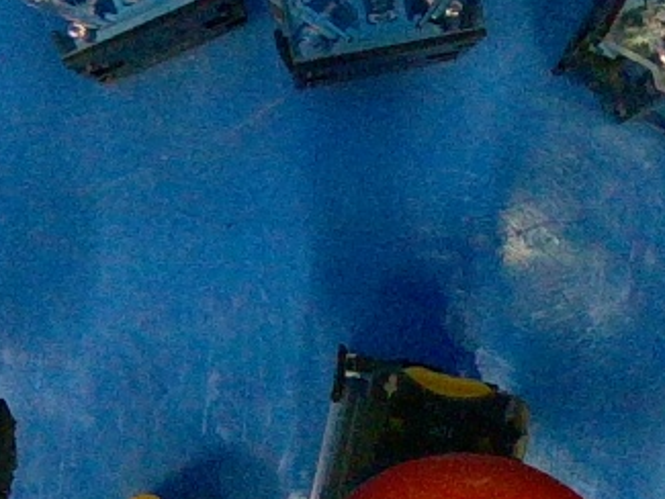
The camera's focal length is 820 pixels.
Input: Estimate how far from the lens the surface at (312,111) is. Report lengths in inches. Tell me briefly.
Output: 6.4 inches from the camera.
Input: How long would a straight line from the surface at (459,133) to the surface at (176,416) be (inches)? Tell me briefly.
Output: Best guess: 3.1 inches.
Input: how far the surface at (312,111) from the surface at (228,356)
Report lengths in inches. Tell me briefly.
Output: About 2.0 inches.
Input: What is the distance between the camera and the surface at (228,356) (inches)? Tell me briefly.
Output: The camera is 6.4 inches from the surface at (228,356).
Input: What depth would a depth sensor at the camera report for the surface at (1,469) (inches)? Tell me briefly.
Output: Roughly 3.6 inches.
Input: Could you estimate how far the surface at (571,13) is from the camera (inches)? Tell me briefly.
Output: It's 6.5 inches away.
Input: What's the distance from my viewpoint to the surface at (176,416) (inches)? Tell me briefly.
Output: Approximately 6.4 inches.
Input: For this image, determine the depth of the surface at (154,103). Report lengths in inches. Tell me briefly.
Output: The camera is 6.4 inches from the surface at (154,103).
